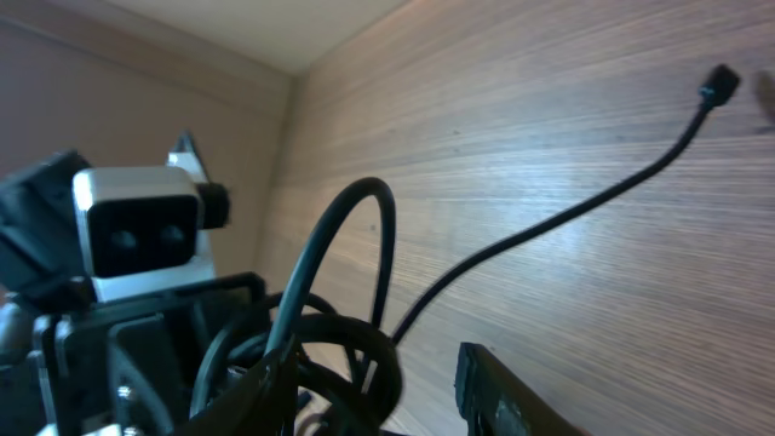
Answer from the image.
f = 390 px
- How wide do my fingers need to spread to hold the black plug?
- ~1.6 centimetres
- What's the distance from my viewpoint to the black plug?
- ~22.8 centimetres
